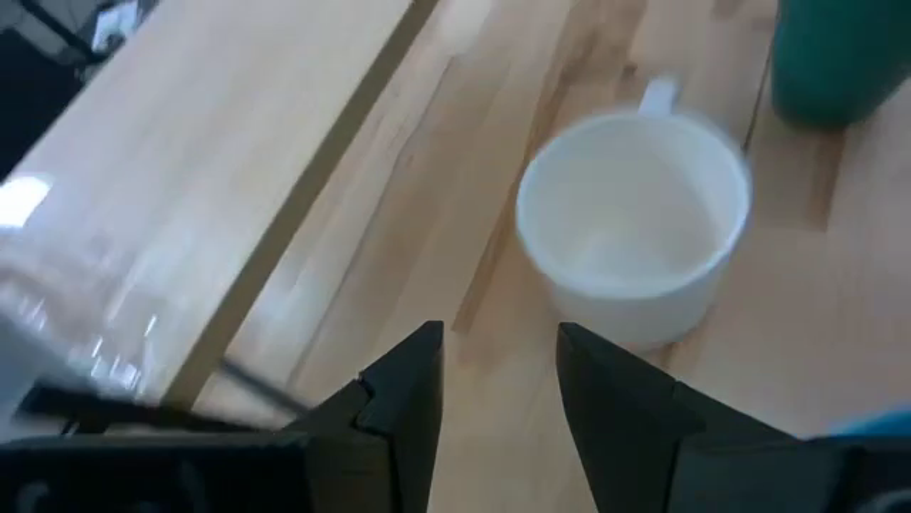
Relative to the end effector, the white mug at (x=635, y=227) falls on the right.
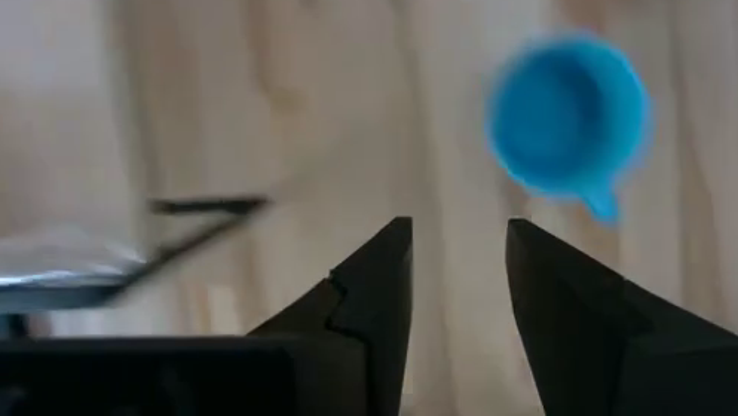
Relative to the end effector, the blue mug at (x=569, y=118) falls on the right.
